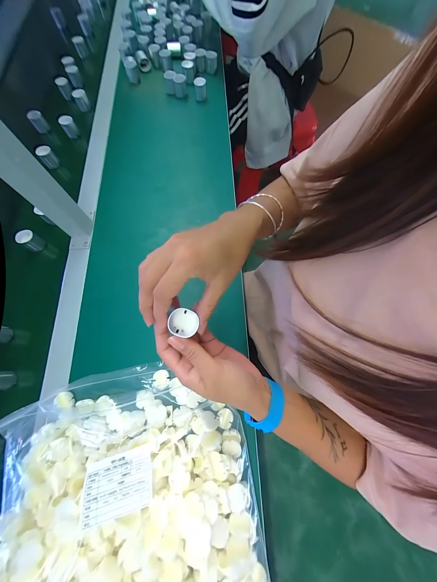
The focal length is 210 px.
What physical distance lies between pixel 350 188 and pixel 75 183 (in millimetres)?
663

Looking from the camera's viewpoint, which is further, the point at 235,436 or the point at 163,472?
the point at 235,436

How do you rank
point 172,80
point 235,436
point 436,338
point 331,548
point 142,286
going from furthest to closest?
1. point 331,548
2. point 172,80
3. point 235,436
4. point 142,286
5. point 436,338

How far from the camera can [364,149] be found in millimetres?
166

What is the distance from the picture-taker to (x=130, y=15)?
0.69 m

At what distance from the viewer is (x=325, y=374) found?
19.9 cm

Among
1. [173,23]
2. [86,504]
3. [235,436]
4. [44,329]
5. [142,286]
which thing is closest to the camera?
[142,286]

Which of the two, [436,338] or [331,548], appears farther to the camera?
[331,548]

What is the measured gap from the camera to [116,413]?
0.32 metres

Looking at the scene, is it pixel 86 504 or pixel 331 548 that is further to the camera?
pixel 331 548

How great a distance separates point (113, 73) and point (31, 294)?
823 millimetres

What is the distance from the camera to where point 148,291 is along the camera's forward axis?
197mm

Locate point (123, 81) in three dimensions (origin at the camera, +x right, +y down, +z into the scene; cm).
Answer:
(-26.3, -58.1, 59.4)

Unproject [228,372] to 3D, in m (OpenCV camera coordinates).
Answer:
(0.010, 0.080, 0.211)

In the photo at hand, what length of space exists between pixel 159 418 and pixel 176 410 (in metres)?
0.03

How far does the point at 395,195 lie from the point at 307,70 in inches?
34.52

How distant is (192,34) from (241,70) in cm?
20.1

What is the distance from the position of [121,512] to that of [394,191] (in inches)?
15.76

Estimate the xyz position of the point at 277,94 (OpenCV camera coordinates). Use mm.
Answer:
(199, -660, 719)

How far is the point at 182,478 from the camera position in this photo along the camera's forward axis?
0.27 metres

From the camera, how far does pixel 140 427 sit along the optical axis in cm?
31.0

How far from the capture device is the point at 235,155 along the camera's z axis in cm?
110.3

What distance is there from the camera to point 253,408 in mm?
221
